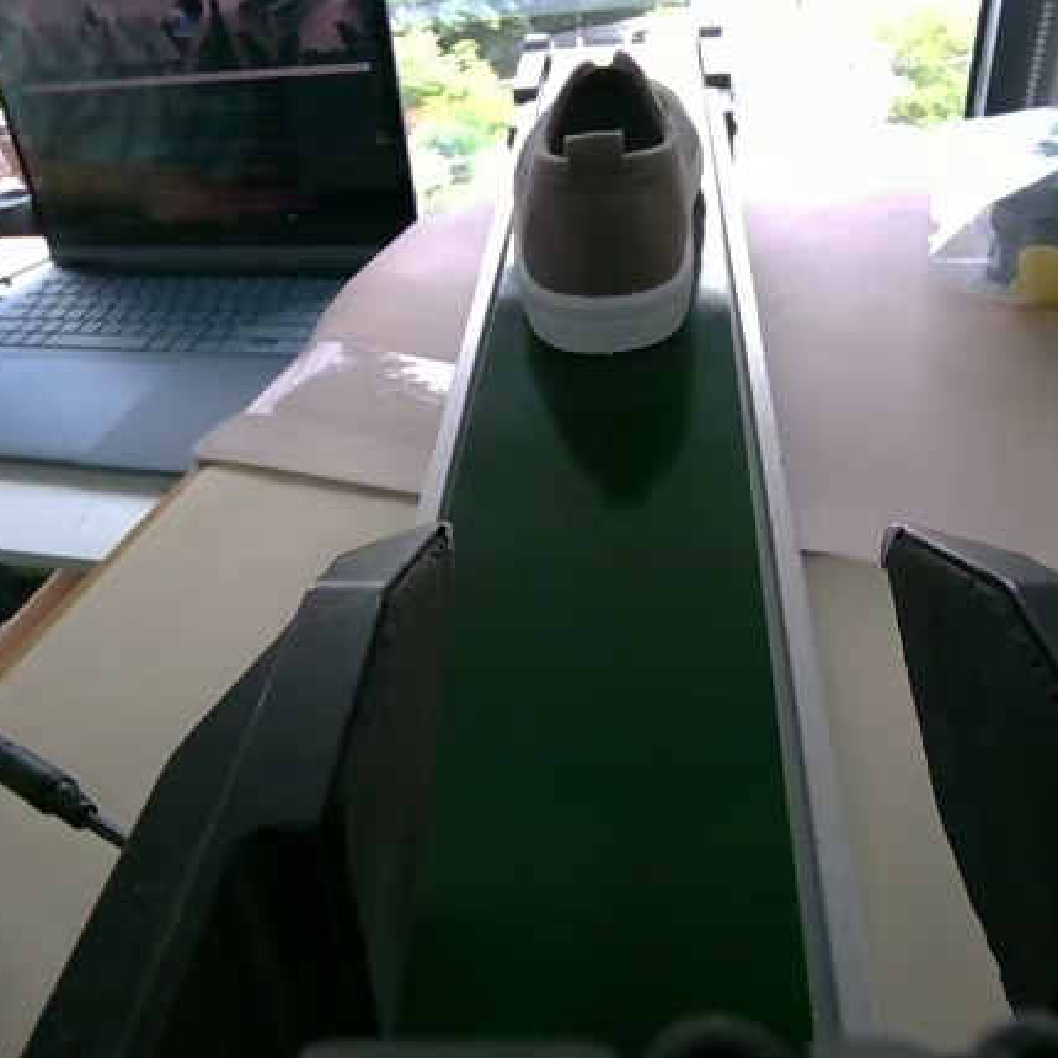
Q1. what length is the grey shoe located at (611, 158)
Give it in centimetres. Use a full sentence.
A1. End to end, the grey shoe located at (611, 158) spans about 8.8 cm.

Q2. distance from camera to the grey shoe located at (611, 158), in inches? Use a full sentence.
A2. Relative to the camera, the grey shoe located at (611, 158) sits at a depth of 11.0 in.

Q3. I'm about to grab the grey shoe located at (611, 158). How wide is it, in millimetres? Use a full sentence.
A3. The estimated width of the grey shoe located at (611, 158) is 55 mm.

